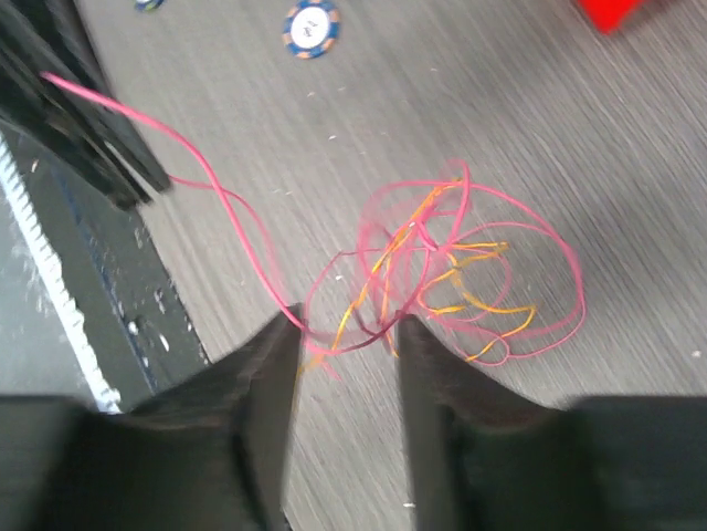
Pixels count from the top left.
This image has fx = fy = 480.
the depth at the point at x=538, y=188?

27.8 centimeters

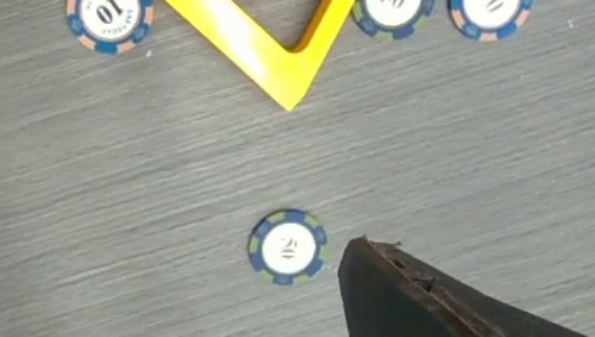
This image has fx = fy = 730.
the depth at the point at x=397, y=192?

38.7 centimeters

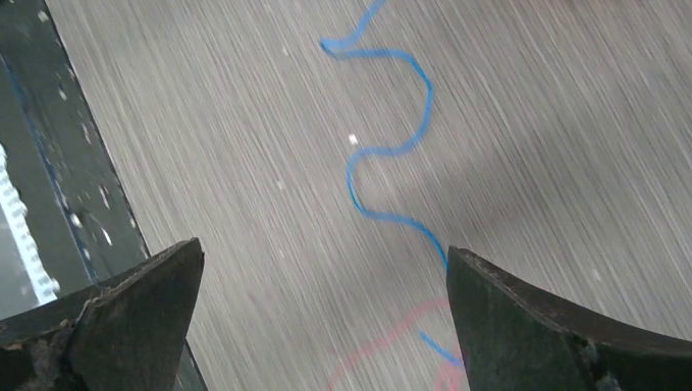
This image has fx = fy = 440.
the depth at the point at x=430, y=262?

29.4 centimeters

